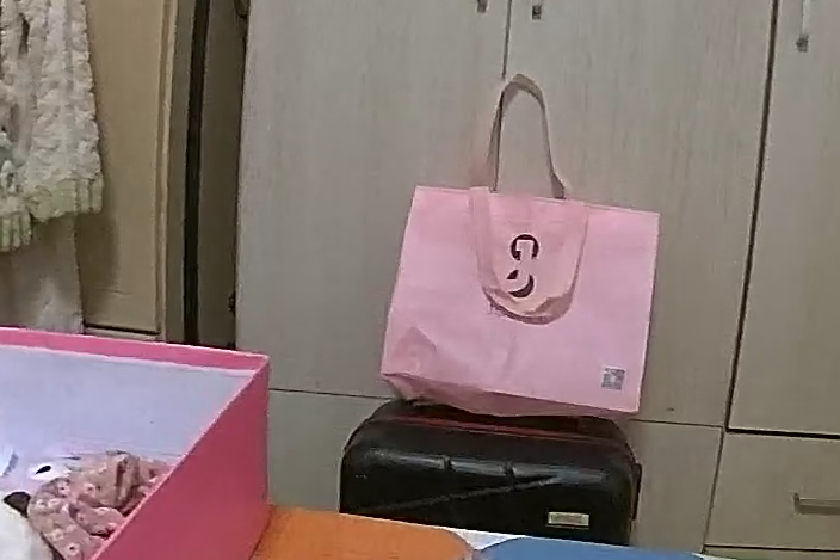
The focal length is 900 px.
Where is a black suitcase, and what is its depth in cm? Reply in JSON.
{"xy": [415, 465], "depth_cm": 104.2}
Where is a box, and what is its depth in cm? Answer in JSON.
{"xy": [5, 389], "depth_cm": 52.1}
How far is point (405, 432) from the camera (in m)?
1.081
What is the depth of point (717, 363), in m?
1.230
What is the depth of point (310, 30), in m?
1.107
